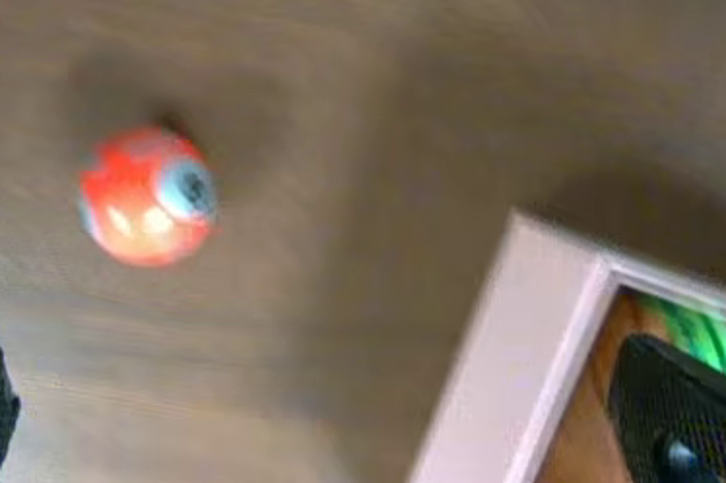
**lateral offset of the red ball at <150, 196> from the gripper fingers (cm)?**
left 7.0 centimeters

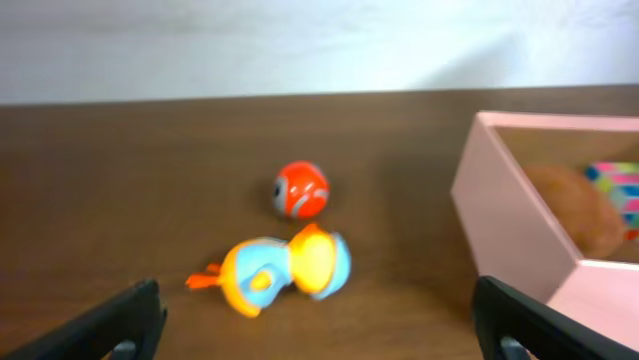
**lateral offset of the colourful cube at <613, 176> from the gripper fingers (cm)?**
right 28.4 centimeters

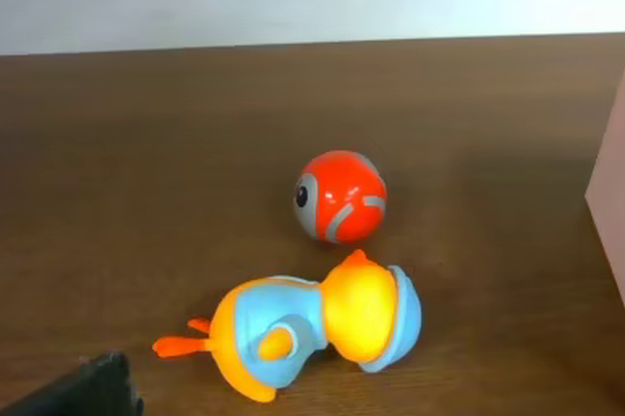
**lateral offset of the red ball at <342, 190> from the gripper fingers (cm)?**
left 2.9 centimeters

